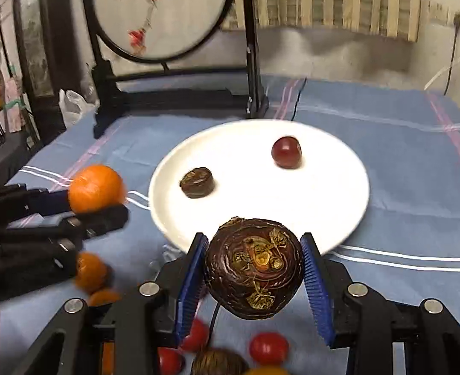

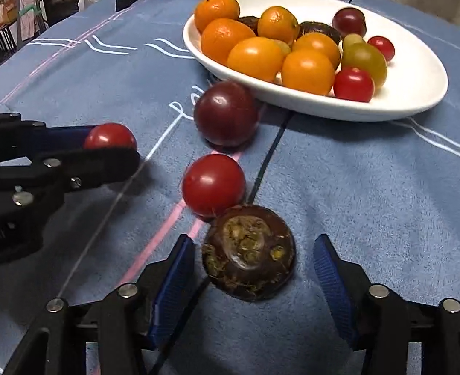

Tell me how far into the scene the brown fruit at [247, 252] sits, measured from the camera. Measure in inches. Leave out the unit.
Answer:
4.1
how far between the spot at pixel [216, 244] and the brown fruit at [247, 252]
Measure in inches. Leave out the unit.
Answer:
0.5
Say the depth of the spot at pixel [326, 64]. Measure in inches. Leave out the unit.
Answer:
5.8
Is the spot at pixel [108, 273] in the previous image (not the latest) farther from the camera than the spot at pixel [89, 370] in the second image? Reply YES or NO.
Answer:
YES.
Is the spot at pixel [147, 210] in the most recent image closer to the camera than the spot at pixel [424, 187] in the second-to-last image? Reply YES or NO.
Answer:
YES.
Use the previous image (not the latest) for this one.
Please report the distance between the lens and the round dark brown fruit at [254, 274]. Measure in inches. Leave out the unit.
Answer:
3.9
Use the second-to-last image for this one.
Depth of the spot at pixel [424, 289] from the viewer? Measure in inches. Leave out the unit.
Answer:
7.3
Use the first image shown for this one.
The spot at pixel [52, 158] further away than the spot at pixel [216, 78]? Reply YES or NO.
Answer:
NO.
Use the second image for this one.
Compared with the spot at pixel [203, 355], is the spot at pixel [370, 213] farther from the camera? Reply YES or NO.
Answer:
YES.
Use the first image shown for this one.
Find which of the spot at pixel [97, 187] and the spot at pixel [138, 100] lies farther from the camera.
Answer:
spot at pixel [138, 100]
